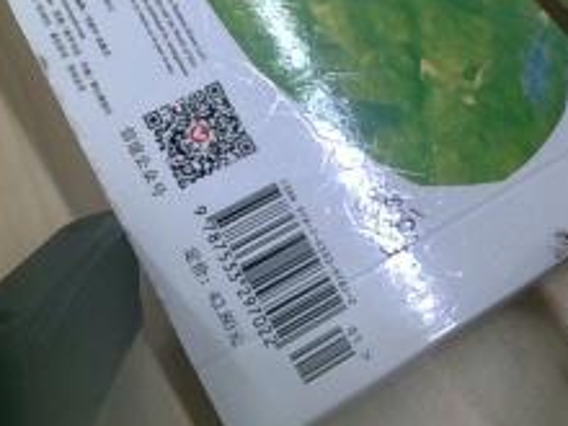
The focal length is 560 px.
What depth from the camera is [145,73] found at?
0.104m

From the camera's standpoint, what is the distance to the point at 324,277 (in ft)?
0.316

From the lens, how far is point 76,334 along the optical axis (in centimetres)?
7.1

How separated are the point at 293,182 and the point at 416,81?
3.1 centimetres

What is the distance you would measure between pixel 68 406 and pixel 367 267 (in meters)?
0.051

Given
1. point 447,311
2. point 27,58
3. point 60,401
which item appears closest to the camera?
point 60,401

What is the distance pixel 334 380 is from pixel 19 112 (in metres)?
0.099

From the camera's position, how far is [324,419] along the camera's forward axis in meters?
0.093

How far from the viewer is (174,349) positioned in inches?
4.33

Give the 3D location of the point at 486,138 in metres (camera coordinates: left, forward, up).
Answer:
(-0.038, 0.104, 0.014)

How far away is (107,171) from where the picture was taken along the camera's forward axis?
0.100m

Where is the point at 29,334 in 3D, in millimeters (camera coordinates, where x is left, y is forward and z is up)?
(27, 61, -13)

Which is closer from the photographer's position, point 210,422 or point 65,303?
point 65,303

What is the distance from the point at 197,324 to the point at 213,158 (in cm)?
2.9

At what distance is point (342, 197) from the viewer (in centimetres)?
10.0

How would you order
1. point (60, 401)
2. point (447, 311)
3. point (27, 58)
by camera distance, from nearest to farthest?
point (60, 401)
point (447, 311)
point (27, 58)

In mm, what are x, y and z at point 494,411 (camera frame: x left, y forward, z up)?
(-39, 101, -36)

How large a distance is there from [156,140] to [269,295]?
0.034m

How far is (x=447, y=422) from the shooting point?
10.1 cm

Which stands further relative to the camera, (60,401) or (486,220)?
(486,220)

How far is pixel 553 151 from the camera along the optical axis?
104mm

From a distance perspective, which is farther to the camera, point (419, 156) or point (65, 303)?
point (419, 156)
